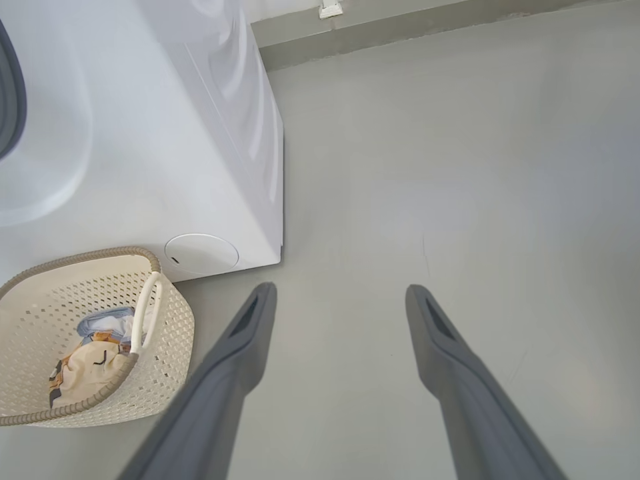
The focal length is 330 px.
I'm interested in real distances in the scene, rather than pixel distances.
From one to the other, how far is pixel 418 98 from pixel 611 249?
502mm

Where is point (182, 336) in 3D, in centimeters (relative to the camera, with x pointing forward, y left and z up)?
(47.0, 19.6, -13.8)

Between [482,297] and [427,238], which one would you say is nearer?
[482,297]

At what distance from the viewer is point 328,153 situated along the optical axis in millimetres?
711

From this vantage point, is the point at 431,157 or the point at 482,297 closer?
the point at 482,297

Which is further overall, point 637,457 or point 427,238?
point 427,238

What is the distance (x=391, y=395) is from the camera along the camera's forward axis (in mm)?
398

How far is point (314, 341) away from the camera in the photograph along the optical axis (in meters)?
0.465

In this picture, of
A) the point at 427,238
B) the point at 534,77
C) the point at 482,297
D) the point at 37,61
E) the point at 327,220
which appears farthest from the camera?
the point at 534,77

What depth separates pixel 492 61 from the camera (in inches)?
30.65

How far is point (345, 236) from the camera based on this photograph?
567 mm

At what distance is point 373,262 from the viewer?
0.521 m

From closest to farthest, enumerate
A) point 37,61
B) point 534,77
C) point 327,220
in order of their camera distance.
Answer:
point 37,61 < point 327,220 < point 534,77

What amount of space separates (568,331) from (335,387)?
29.9cm

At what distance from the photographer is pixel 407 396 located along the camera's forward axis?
0.393m

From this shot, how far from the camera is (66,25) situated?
10.34 inches

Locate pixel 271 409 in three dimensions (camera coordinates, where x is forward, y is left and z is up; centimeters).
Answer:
(42.5, 6.3, -22.0)

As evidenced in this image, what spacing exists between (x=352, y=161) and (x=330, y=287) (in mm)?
292

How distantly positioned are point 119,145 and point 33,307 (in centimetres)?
36.0

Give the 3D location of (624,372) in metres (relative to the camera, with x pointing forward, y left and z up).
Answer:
(0.347, -0.343, -0.150)

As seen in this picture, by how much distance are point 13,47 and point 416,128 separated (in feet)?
2.081

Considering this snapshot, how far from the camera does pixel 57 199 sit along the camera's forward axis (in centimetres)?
41.6

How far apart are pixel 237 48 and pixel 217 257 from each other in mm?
318
